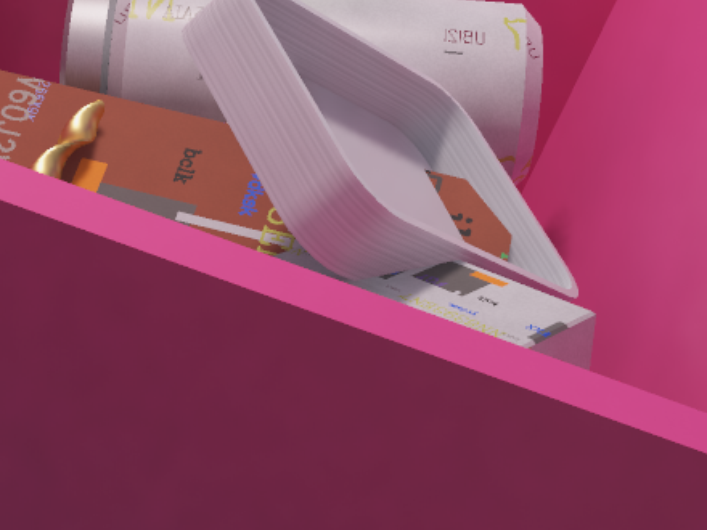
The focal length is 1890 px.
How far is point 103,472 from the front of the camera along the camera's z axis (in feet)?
1.12

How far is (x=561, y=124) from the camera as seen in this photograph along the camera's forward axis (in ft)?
2.29

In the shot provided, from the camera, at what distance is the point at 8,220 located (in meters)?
0.32

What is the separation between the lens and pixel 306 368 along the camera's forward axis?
12.88 inches

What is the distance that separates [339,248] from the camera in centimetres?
43.3

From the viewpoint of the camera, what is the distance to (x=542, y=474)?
1.100 feet

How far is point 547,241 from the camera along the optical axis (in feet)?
1.73

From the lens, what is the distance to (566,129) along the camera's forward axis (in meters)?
0.69

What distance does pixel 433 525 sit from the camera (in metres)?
0.34

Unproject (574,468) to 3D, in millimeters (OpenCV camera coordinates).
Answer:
(39, 36, 334)
